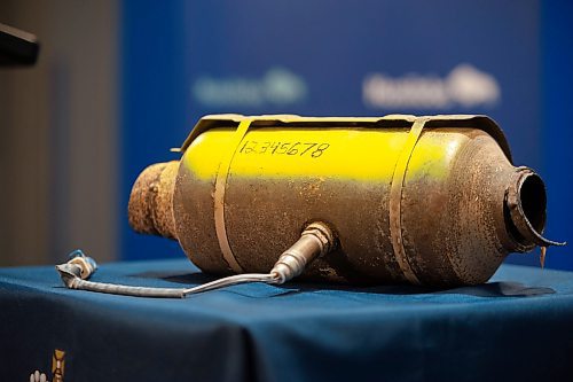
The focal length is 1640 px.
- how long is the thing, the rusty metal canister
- 0.30 metres.
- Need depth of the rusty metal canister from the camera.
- 1.18 metres.
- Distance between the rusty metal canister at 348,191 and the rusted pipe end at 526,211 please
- 0.14 metres.
